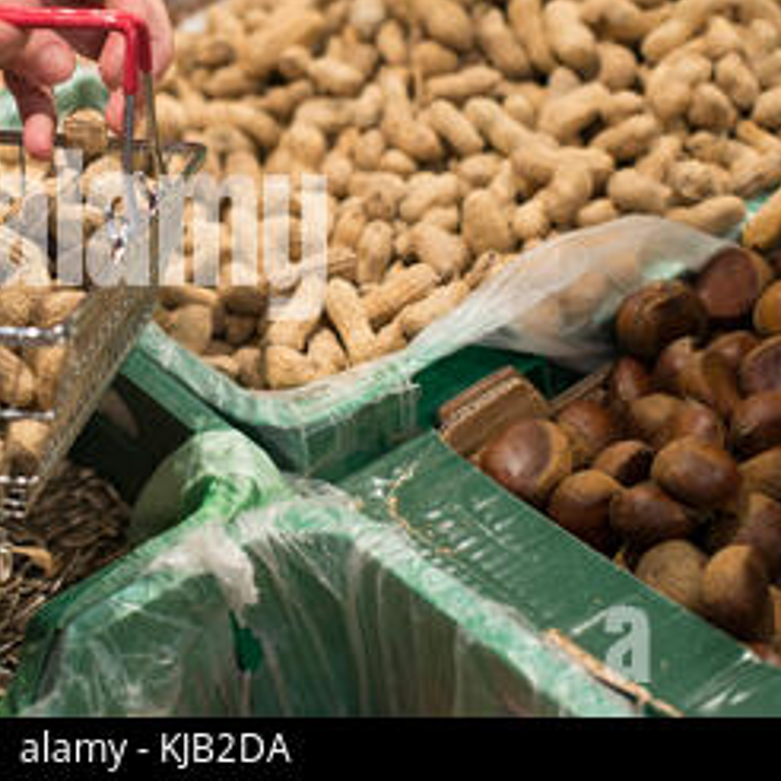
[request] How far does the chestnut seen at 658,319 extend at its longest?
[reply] Measured along its longest side, the chestnut seen at 658,319 is about 0.036 m.
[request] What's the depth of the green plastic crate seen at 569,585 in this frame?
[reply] The estimated depth of the green plastic crate seen at 569,585 from the camera is 0.646 m.
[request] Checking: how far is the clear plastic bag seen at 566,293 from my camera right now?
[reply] The camera is separated from the clear plastic bag seen at 566,293 by 0.744 m.
